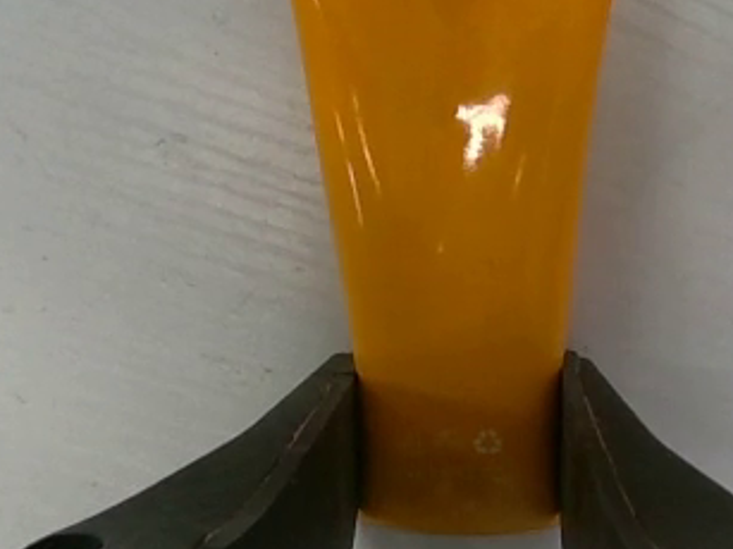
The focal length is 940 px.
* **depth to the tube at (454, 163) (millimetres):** 120
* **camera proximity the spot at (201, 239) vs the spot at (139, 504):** spot at (139, 504)
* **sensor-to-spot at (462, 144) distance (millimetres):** 119
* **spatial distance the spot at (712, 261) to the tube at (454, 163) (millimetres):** 47
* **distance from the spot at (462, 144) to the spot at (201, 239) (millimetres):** 49
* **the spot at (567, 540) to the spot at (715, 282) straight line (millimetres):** 47
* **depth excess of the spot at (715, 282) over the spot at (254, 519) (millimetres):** 55
